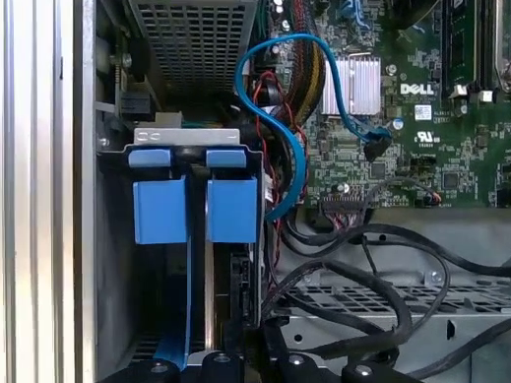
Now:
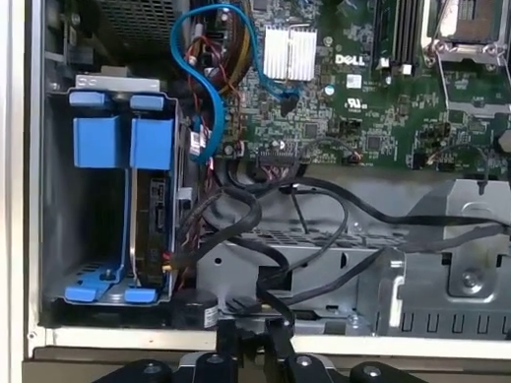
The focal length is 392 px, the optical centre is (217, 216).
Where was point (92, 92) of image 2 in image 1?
[155, 148]
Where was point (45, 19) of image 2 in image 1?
[96, 62]
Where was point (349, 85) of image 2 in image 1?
[417, 116]
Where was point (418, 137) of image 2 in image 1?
[501, 171]
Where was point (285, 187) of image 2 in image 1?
[354, 237]
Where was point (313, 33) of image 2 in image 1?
[377, 62]
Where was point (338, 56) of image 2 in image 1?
[403, 86]
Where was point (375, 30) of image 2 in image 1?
[443, 54]
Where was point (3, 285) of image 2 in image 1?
[30, 364]
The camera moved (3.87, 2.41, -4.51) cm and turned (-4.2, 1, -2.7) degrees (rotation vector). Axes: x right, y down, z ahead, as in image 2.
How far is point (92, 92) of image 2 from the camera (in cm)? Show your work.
In image 1: (155, 148)
Lens distortion: small
With the camera's turn undone = (155, 148) rotated by (4.2, -1, 2.7) degrees = (151, 115)
Parallax in x = 151 - 92 = 59 px
Pixels from centre = 151 - 217 = -66 px
Depth = (focal length · move right - pixels from centre · move ahead) / parallax = (392 · 3.87 - (-66) · (-4.51)) / 59 = (1517.04 - 297.66) / 59 = 1219.38 / 59 = 20.7 cm
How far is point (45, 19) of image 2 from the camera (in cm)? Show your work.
In image 1: (96, 62)
Lens distortion: small
With the camera's turn undone = (96, 62) rotated by (4.2, -1, 2.7) degrees = (93, 21)
Parallax in x = 93 - 45 = 48 px
Pixels from centre = 93 - 217 = -124 px
Depth = (focal length · move right - pixels from centre · move ahead) / parallax = (392 · 3.87 - (-124) · (-4.51)) / 48 = (1517.04 - 559.24) / 48 = 957.8 / 48 = 20.0 cm
